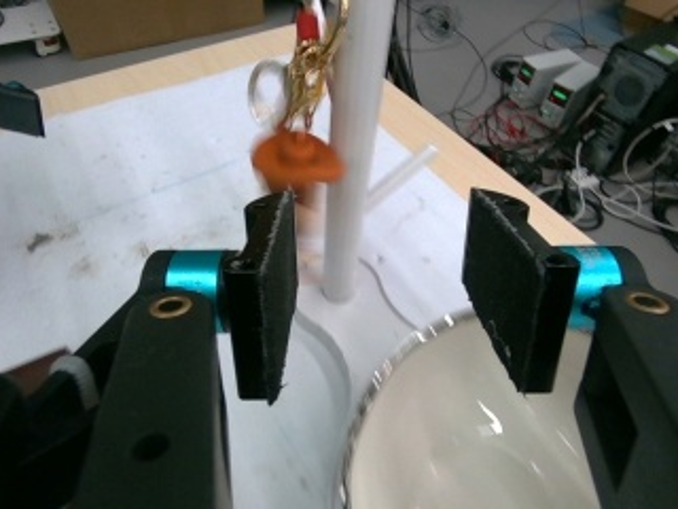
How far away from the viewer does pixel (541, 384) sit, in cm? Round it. 8 cm
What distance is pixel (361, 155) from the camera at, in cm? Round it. 20 cm
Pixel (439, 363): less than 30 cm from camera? yes
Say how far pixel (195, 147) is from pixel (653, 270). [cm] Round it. 126 cm
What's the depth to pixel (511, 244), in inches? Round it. 3 in
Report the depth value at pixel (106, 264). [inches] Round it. 12 in
